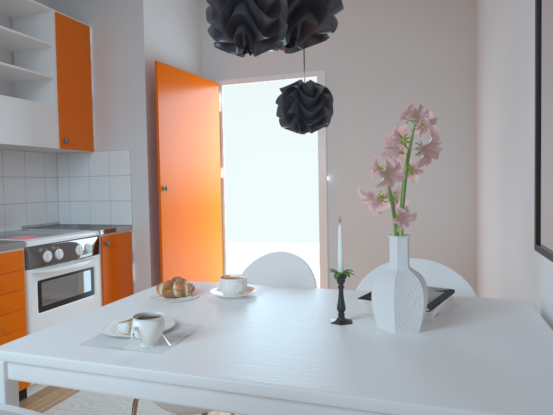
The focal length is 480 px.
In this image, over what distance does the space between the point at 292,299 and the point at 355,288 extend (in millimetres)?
2476

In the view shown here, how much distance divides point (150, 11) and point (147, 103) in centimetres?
68

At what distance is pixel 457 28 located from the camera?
357 cm

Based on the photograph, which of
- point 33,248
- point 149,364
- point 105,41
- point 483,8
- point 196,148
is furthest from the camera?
point 196,148

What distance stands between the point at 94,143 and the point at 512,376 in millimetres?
3282

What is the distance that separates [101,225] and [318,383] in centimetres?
295

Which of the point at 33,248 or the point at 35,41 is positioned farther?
the point at 35,41

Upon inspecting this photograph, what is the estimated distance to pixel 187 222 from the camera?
3713 millimetres

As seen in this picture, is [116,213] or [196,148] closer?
[116,213]

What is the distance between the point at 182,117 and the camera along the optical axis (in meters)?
3.66

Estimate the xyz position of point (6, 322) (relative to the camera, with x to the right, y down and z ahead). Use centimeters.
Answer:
(-132, 62, 247)

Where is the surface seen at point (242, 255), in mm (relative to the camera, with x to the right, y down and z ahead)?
(-619, 1667, 14863)

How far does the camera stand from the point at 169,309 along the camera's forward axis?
1.46 metres

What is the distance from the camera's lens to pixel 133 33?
11.3 ft

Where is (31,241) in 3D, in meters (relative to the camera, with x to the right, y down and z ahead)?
(-1.27, 0.22, 2.63)

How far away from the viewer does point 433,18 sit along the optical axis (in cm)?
362

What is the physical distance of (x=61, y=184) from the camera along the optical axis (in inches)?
146

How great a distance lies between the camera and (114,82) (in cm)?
351

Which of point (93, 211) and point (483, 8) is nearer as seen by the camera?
point (483, 8)

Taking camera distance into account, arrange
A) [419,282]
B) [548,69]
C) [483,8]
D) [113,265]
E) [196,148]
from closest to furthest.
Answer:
[419,282] < [548,69] < [483,8] < [113,265] < [196,148]

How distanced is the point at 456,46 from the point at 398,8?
53 centimetres

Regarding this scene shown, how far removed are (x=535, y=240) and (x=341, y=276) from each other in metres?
0.63

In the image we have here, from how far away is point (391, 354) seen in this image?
1044 millimetres
